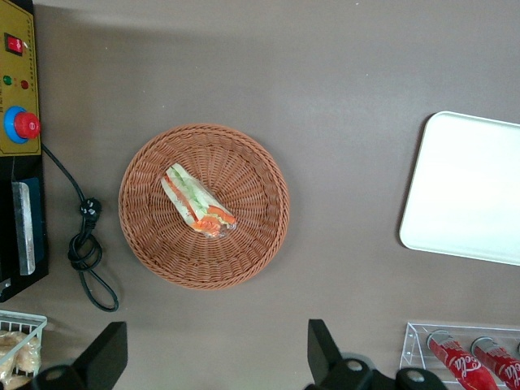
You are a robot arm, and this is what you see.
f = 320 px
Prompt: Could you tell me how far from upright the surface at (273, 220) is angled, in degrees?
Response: 40 deg

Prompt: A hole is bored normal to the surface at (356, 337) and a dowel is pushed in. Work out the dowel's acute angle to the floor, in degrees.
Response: 90 deg

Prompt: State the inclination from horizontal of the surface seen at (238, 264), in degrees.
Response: 53 deg

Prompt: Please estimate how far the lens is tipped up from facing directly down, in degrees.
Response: 7 deg

